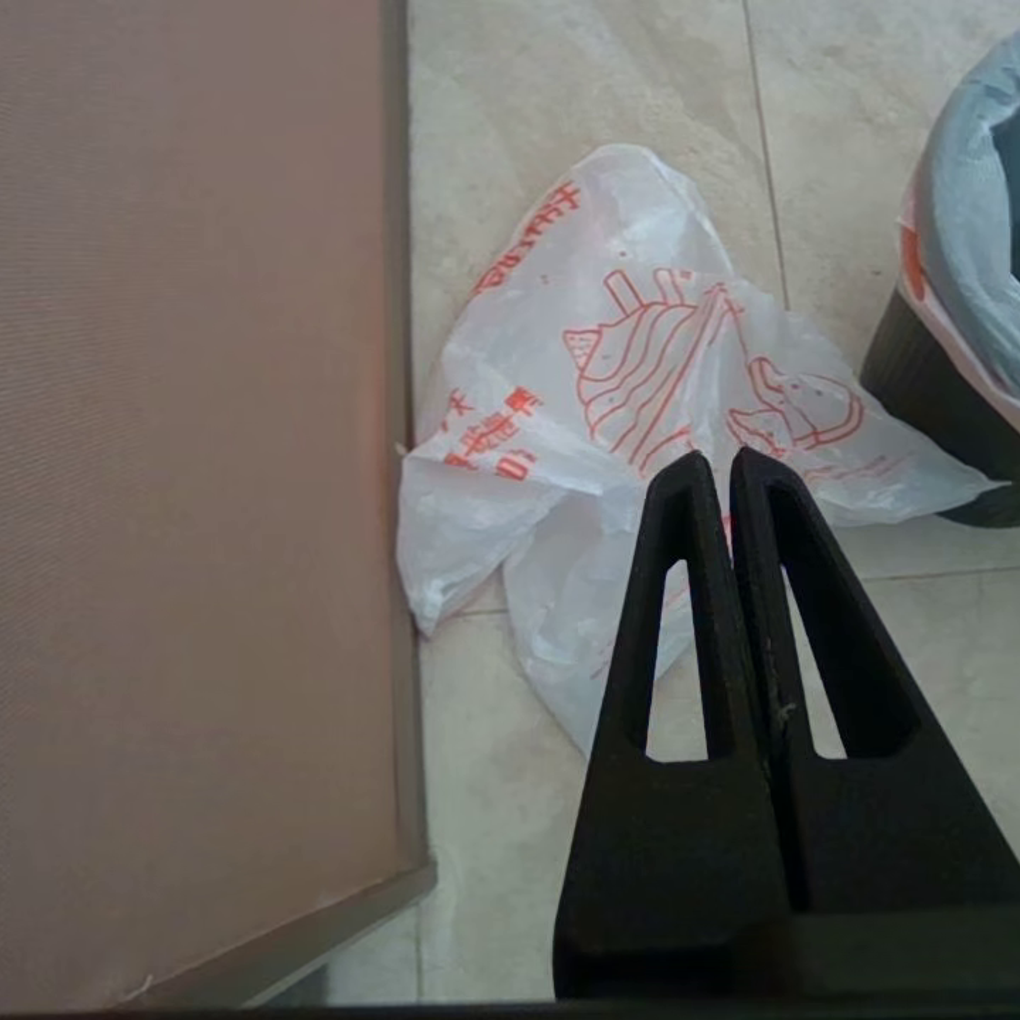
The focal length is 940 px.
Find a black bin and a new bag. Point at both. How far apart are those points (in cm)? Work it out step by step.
Black bin: pixel (944, 417), depth ≈ 56.5 cm
New bag: pixel (618, 383), depth ≈ 66.1 cm
Difference in the image plane ≈ 20.2 cm
Depth difference = 66.1 - 56.5 = 9.6 cm
Distance = sqrt(difference in the image plane^2 + depth difference^2) = sqrt(20.2^2 + 9.6^2) = 22.4 cm
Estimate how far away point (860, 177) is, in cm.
80.9
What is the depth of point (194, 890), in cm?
36.5
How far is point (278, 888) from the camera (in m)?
0.429
